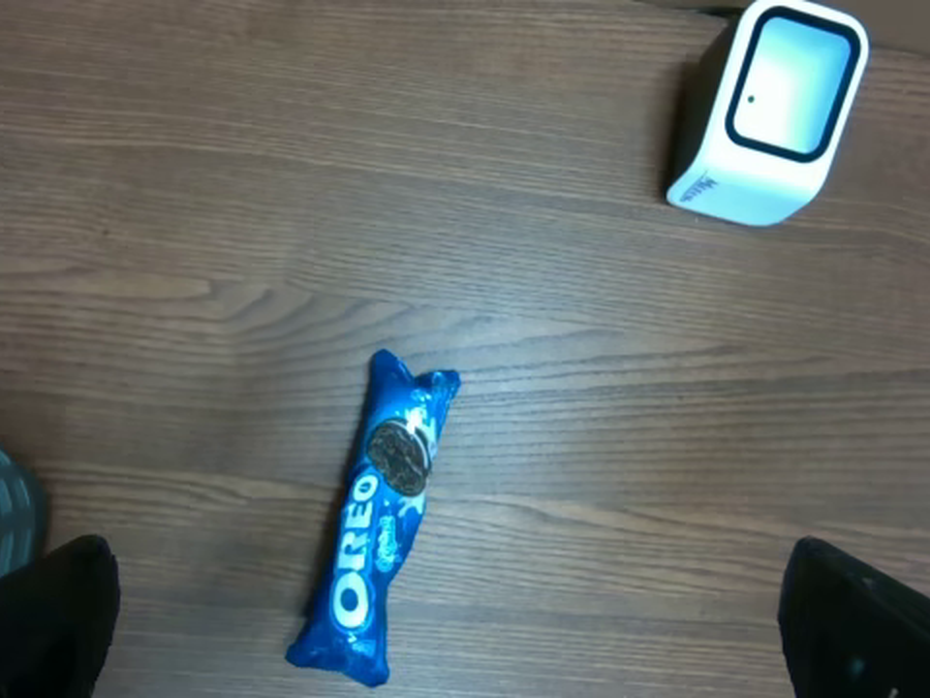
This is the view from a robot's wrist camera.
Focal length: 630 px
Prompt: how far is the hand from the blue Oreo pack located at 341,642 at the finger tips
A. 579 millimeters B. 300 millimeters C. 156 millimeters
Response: B. 300 millimeters

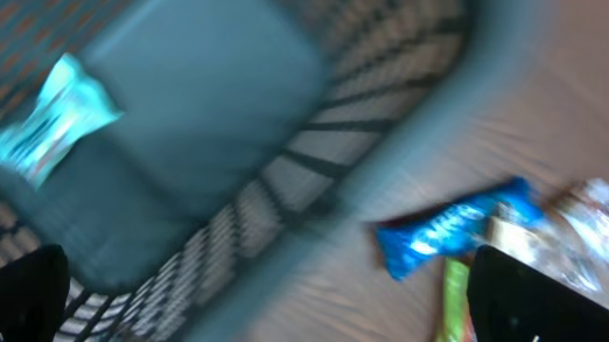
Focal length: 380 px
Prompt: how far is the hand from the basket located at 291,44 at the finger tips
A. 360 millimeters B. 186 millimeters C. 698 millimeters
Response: A. 360 millimeters

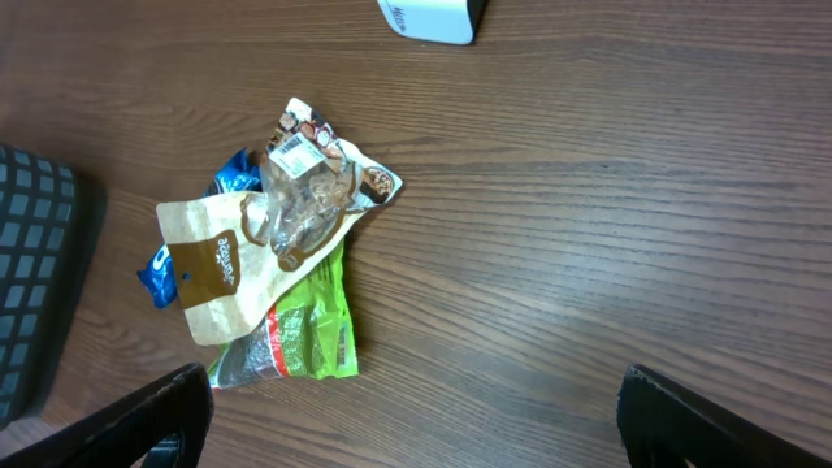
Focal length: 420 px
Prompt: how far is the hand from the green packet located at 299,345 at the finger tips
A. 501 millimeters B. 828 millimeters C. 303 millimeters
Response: C. 303 millimeters

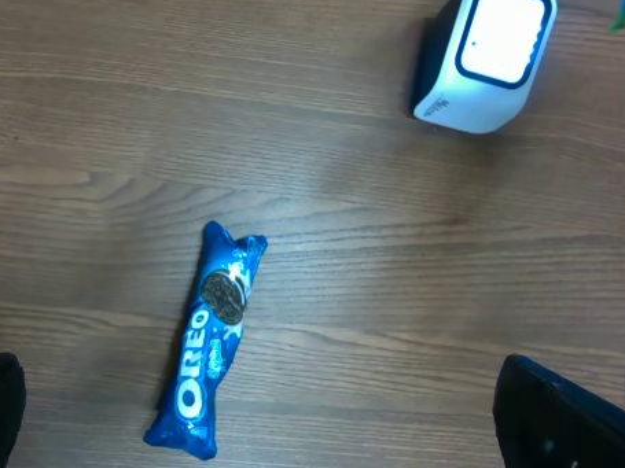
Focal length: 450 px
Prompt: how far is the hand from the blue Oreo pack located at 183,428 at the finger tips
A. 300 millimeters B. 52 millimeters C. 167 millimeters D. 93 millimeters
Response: A. 300 millimeters

